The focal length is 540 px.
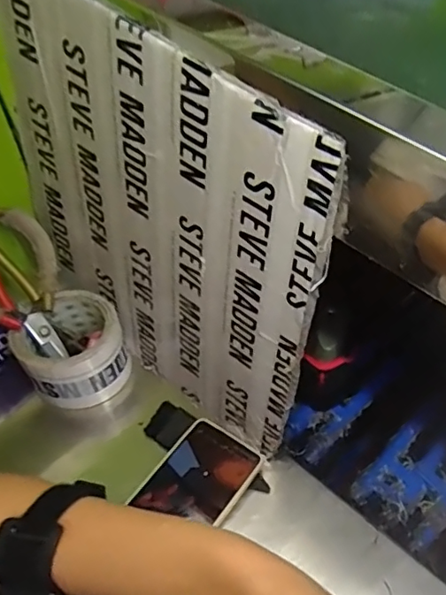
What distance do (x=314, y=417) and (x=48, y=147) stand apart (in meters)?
0.373

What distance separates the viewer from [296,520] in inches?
18.78

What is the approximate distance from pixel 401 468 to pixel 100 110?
0.431 metres

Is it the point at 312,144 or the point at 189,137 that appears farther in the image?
the point at 189,137

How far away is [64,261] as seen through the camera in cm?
62.8

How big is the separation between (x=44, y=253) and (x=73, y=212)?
49 mm

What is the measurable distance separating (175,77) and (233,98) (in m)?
0.051

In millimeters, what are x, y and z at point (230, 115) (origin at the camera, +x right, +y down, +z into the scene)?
(9, -111, 353)

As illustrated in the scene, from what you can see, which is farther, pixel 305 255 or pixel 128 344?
pixel 128 344

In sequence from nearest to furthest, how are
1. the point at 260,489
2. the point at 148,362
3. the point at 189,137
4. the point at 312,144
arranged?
the point at 312,144 < the point at 189,137 < the point at 260,489 < the point at 148,362

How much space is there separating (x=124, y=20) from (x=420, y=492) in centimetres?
48.0

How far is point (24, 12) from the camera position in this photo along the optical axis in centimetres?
47.8

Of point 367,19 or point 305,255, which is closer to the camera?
point 305,255

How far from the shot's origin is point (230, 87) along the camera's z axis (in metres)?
0.342

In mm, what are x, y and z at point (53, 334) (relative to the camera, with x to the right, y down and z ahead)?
(-159, 41, 574)

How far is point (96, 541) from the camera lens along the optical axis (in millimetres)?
312

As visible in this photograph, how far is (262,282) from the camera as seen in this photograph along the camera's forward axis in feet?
1.311

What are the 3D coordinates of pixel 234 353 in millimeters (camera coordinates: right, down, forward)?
(14, 50, 468)

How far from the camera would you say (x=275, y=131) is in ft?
1.090

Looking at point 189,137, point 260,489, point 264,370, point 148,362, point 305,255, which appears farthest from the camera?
point 148,362

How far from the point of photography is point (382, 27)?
0.427 m

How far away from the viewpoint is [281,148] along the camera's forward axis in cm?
33.0

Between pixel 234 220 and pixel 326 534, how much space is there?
292 millimetres
